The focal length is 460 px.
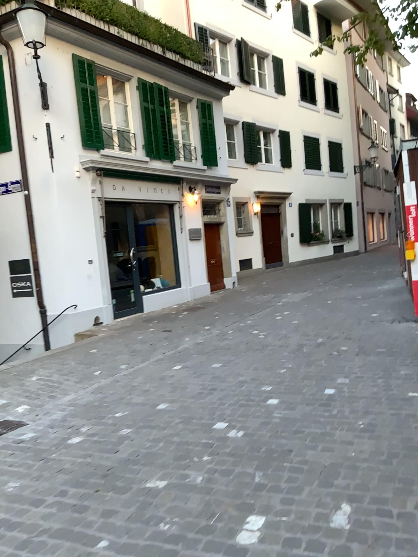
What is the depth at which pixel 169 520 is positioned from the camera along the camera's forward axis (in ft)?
7.66

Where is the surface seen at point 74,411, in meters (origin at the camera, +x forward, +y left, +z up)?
(4.36, 1.26, -1.31)

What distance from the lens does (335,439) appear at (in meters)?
3.06

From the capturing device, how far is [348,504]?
2297 mm

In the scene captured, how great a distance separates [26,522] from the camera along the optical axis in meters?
2.48

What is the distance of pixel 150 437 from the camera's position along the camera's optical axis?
3.48 m

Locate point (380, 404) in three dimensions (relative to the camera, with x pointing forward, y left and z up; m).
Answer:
(3.56, -1.33, -1.02)

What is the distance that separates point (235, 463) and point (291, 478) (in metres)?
0.40

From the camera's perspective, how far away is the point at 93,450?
335cm

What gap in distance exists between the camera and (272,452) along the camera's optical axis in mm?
2967

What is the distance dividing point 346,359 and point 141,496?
2887 mm

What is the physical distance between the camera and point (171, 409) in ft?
13.4

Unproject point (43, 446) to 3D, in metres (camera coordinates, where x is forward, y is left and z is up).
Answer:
(3.55, 1.26, -1.33)

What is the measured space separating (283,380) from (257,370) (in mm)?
513

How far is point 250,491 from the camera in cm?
252
